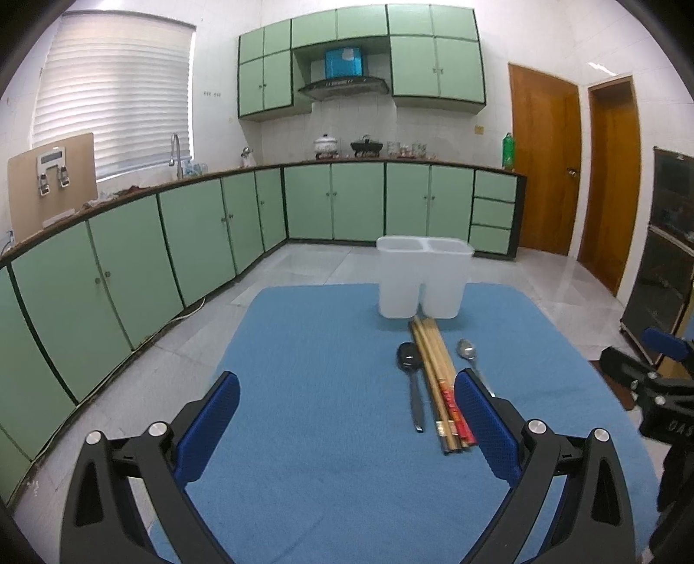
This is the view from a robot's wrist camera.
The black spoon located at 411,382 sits 30.9 cm from the camera.
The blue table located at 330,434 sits 25.1 cm from the camera.
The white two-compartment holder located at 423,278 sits 40.0 cm from the camera.
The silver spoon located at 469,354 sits 34.4 cm from the camera.
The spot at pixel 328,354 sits 36.2 cm from the camera.
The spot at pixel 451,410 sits 26.3 cm from the camera.
